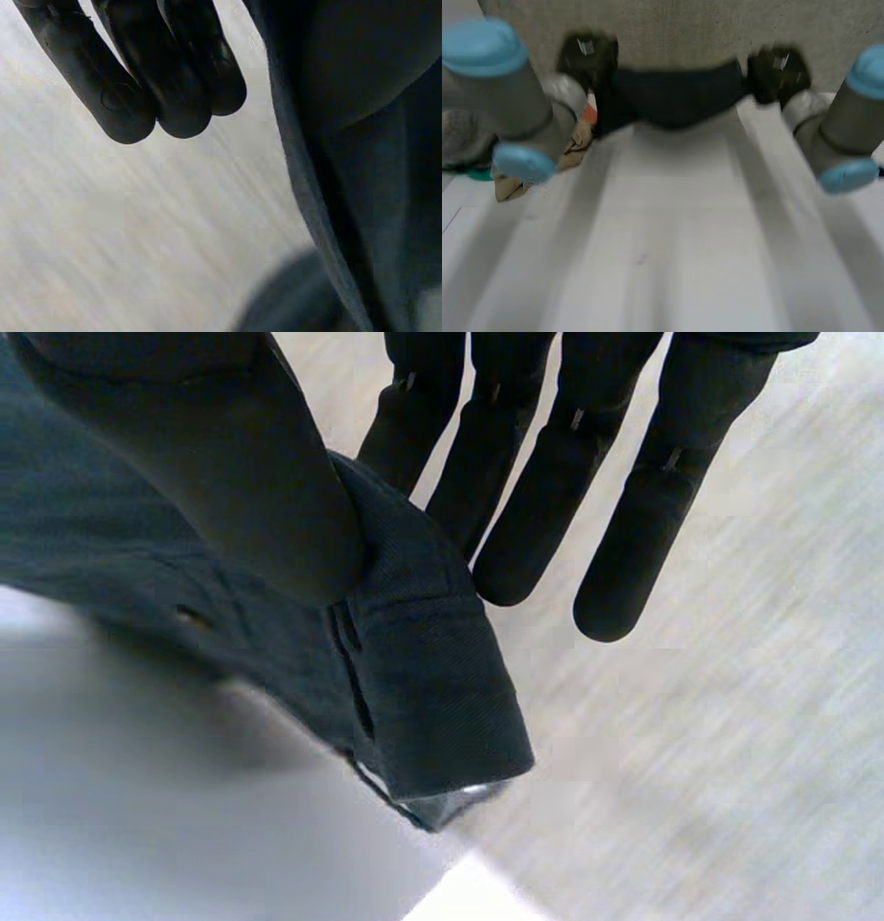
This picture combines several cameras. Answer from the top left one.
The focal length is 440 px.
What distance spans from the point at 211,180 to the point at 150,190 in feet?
0.257

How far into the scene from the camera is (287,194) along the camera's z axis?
590mm

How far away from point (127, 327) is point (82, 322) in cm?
5.3

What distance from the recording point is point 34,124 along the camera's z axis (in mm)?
514

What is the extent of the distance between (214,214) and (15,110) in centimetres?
26.7

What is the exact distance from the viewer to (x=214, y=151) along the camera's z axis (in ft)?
1.856

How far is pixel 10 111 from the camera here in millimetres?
508

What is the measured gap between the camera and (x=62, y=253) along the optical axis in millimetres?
519

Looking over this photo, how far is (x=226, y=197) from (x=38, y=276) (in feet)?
0.785

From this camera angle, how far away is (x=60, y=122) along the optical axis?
521 millimetres

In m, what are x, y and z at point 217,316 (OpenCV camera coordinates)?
(-0.003, 0.189, 0.561)

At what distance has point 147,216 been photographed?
542 mm

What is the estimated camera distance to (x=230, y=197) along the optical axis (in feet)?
1.866

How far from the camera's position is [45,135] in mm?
517

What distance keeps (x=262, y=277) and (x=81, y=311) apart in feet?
0.740

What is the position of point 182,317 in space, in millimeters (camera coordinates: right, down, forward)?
(-47, 186, 549)

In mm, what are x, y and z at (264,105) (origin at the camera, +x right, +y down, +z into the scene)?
(58, -81, 584)

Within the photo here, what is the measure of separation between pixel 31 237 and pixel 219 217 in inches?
8.80
